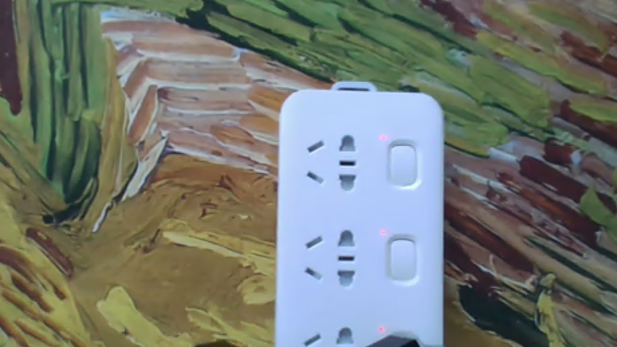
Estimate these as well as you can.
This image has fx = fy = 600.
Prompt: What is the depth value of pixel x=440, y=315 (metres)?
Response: 0.264

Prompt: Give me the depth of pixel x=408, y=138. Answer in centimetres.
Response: 26.7

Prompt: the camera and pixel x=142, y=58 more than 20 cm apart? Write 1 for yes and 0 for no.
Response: 1

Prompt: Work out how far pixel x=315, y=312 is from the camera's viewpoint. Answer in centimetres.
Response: 25.9

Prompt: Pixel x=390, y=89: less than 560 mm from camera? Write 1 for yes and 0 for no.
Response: 1

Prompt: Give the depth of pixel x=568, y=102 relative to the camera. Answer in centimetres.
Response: 30.3

